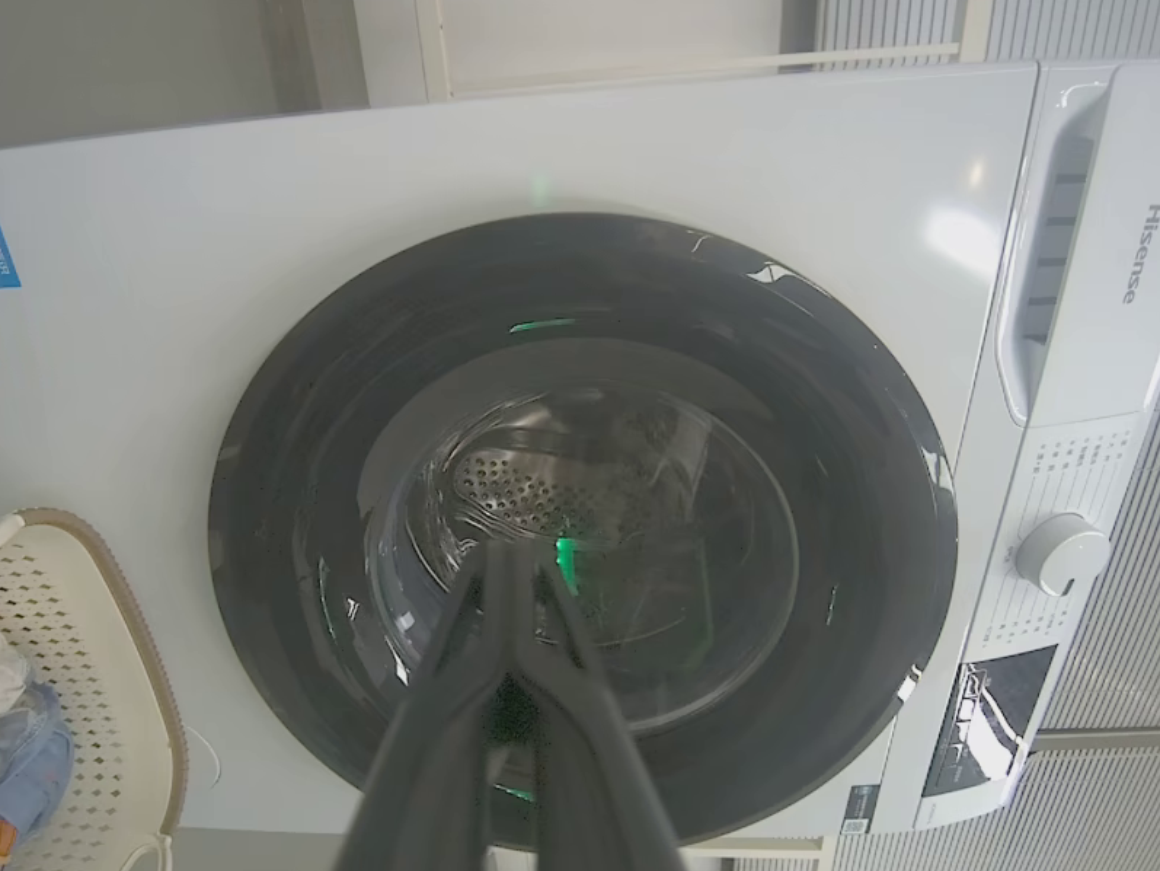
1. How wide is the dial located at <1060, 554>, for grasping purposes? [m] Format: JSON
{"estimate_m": 0.057}
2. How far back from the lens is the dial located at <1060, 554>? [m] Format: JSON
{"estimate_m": 0.478}
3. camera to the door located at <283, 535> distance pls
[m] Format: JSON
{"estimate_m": 0.454}
